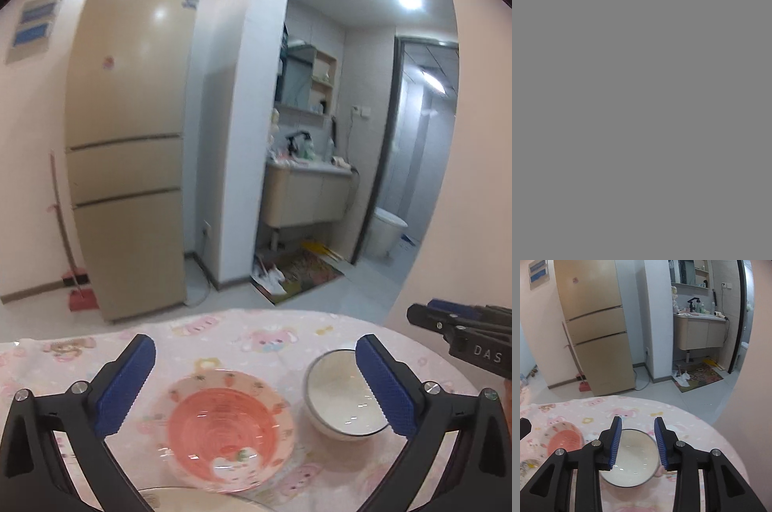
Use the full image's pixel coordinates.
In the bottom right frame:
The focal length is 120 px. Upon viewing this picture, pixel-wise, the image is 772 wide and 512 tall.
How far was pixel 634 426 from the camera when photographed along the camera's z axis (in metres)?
0.303

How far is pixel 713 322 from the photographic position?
1.190m

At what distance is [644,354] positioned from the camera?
1754mm

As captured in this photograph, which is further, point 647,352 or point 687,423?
point 647,352

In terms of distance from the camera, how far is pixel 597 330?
933 millimetres

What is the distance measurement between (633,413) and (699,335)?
1344 millimetres

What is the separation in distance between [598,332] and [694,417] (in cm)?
100.5

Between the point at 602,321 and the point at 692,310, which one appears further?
the point at 692,310

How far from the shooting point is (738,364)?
5.554 feet

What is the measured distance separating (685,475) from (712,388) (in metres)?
1.617

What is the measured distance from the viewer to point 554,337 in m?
1.179

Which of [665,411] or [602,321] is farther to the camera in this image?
[602,321]

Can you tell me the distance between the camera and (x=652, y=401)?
36.4 centimetres

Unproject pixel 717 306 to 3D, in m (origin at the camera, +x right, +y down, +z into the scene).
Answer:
(1.104, -1.202, 1.352)

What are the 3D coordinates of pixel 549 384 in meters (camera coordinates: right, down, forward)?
(-1.590, -0.031, 1.582)

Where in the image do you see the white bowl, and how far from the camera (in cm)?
[635,467], 21.3 cm

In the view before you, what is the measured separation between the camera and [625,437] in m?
0.227

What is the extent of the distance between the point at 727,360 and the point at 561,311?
2.419 meters
